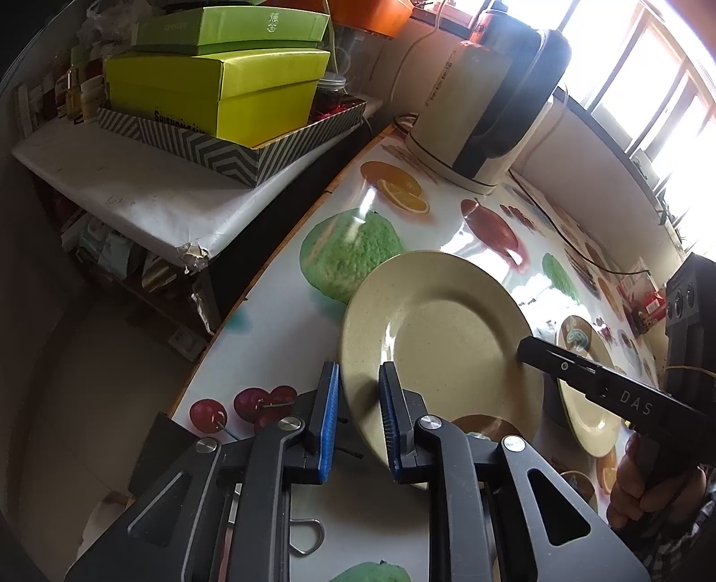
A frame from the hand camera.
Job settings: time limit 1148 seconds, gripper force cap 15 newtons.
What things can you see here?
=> Plates, an electric kettle, boxes, a fruit-print table cover, grippers, a hand
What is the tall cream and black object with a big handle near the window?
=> It looks like an electric kettle.
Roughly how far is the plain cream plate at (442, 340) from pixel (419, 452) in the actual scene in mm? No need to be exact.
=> 95
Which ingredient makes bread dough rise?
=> Yeast
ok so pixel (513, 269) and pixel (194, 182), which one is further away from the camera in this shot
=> pixel (513, 269)
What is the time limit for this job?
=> 1148 seconds
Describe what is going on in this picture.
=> A gripper's dark jaws are at the edge of a cream plate on a fruit-patterned table, while a hand holds another black device on the right.
